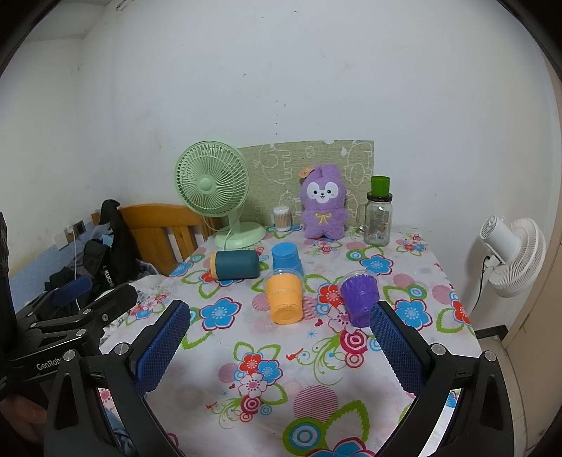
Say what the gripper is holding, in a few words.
nothing

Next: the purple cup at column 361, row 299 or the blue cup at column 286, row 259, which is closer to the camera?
the purple cup

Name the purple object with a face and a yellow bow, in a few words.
a plush toy

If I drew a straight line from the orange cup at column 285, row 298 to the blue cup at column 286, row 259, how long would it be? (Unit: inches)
roughly 3.8 in

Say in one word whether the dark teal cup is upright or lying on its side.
lying

